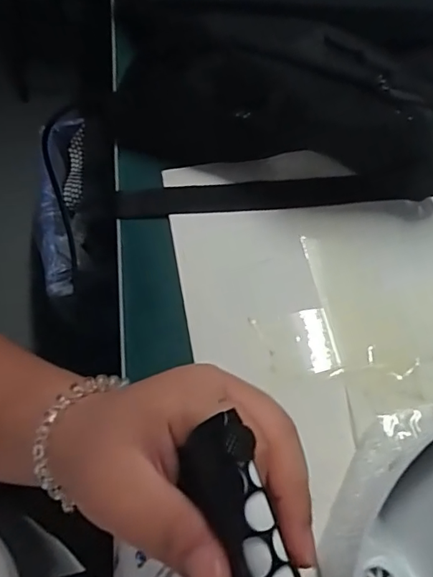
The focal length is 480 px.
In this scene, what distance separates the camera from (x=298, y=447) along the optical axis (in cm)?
19.7

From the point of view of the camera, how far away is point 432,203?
339mm

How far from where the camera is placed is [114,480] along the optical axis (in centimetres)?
19.8

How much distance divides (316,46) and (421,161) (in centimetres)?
11.4

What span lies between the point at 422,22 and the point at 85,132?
2.627ft

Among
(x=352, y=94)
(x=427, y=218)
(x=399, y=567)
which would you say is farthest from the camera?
(x=427, y=218)

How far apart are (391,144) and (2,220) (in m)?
1.18

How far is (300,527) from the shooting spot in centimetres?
18.5

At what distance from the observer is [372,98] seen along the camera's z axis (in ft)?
0.98

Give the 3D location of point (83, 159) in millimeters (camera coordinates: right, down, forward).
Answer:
(-281, -290, 1046)

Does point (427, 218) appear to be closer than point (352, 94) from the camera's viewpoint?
No

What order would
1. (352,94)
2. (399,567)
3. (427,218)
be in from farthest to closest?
(427,218)
(352,94)
(399,567)

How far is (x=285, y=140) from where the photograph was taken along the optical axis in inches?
13.27

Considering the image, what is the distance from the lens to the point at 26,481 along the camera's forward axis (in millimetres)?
300

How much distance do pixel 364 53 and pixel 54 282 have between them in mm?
670

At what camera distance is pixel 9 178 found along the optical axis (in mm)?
1264

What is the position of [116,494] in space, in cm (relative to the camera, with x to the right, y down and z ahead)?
(-3.4, 7.1, 19.5)

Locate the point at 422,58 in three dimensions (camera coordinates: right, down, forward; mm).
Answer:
(177, -199, 370)

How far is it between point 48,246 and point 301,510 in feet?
2.61

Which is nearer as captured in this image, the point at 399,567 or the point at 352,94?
the point at 399,567

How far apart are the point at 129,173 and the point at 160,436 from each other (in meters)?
0.23

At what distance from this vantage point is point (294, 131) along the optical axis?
0.33 metres
